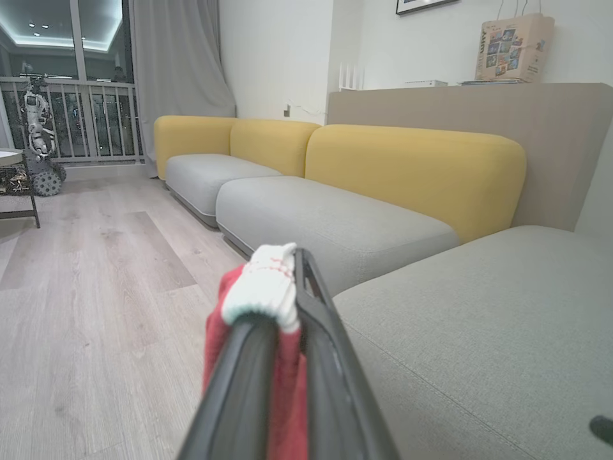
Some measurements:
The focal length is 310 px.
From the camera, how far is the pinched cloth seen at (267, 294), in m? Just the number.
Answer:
0.08
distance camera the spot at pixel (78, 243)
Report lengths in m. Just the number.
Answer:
1.59
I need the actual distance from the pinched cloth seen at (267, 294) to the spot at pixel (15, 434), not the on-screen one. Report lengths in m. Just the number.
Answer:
0.97
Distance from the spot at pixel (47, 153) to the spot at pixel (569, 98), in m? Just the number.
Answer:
3.34
